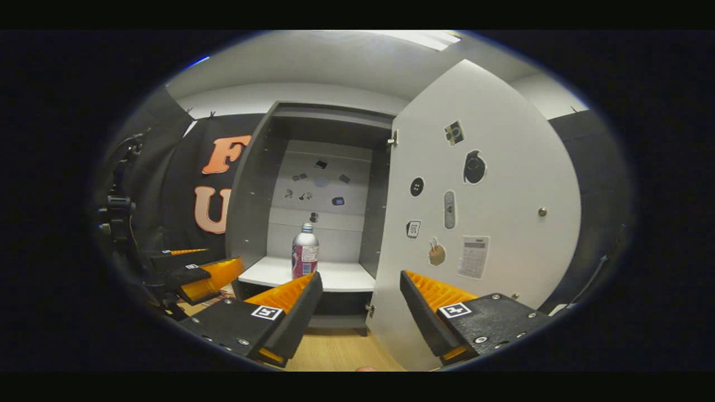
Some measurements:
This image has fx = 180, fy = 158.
| estimated depth of the point at (272, 305) | 8 cm |
| estimated depth of the point at (256, 310) | 6 cm |
| the point at (286, 325) camera distance | 6 cm |
| direct distance the point at (442, 316)–the point at (256, 310) | 9 cm |
| the point at (243, 306) depth | 6 cm |
| the point at (442, 316) depth (from camera) | 6 cm |
